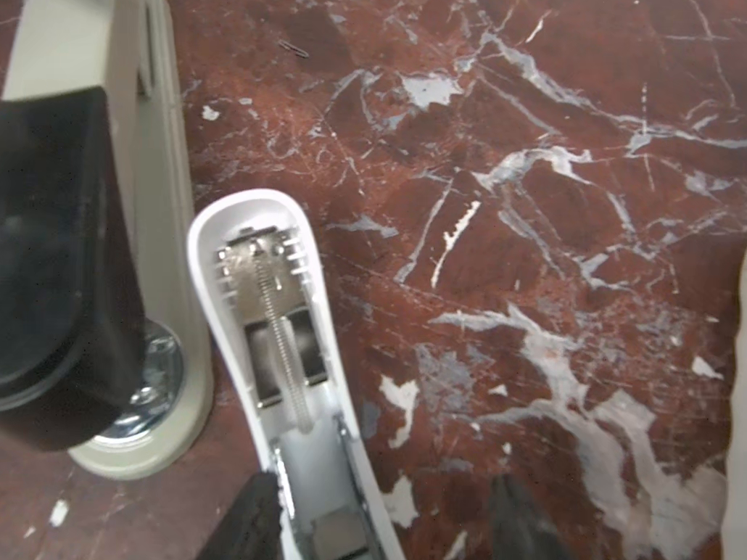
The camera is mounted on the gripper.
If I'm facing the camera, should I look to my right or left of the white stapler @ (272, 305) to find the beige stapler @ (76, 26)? right
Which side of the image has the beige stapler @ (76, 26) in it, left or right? left
